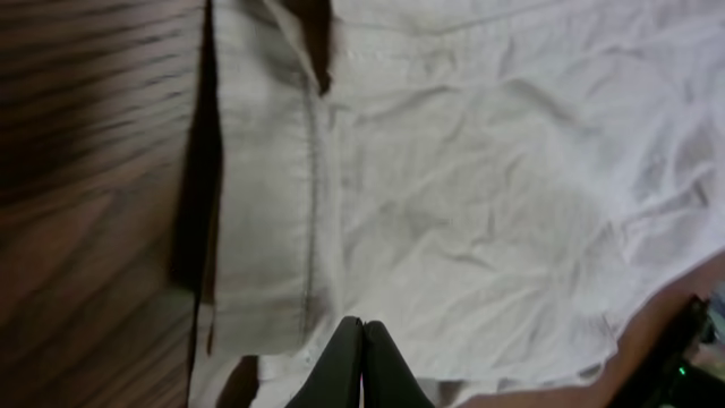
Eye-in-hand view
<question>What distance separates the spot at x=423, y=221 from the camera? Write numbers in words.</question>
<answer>Eighteen centimetres</answer>
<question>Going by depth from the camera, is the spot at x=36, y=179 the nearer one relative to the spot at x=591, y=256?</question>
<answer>Yes</answer>
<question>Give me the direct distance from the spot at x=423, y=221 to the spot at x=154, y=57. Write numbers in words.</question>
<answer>Thirteen centimetres</answer>
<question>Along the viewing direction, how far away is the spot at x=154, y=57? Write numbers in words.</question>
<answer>Ten centimetres</answer>
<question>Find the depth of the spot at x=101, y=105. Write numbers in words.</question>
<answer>Ten centimetres</answer>
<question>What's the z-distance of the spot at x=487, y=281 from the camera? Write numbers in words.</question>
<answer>Twenty-two centimetres</answer>
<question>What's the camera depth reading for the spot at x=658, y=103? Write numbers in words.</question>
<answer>Twenty-seven centimetres</answer>
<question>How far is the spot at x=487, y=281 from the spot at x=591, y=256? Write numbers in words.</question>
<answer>Eleven centimetres</answer>
